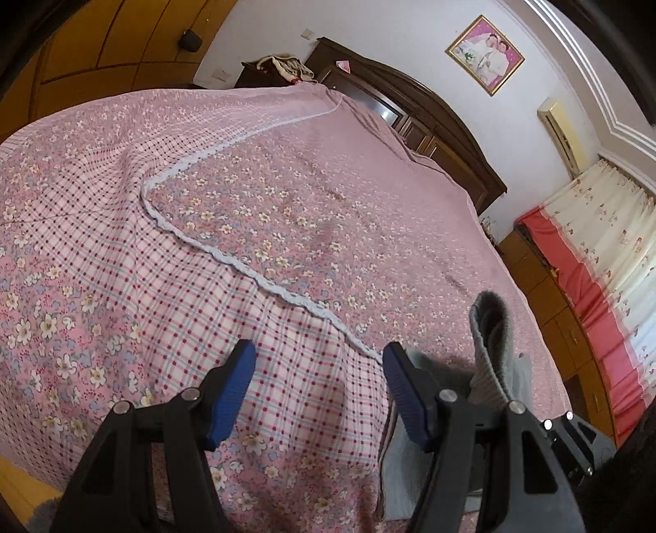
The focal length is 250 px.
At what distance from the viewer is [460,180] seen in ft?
5.870

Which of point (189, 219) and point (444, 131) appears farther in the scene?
point (444, 131)

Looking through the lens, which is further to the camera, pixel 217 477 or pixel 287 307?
pixel 287 307

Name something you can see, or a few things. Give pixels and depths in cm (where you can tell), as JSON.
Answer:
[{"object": "pants", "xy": [489, 348]}, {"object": "dark wooden headboard", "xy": [429, 106], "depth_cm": 150.5}, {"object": "bed", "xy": [287, 197], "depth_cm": 26.2}]

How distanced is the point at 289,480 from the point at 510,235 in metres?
2.790

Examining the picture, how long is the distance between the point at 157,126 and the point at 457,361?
17.07 inches

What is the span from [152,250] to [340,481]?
0.188 meters

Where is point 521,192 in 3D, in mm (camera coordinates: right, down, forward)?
(1942, -828, 1729)

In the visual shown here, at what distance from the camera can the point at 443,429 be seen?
0.197 feet

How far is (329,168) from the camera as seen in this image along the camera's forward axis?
393 mm

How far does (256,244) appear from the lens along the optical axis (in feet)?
0.627

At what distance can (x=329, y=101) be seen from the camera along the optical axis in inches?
48.63

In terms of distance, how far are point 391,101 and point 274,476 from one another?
83.76 inches

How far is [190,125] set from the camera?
24.8 cm

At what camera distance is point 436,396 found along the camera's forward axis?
0.074 m

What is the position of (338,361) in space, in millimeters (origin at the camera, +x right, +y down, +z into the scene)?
(13, 54, 159)

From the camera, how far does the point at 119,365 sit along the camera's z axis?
0.291 feet

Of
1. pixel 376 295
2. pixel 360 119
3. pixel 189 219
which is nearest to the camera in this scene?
pixel 189 219
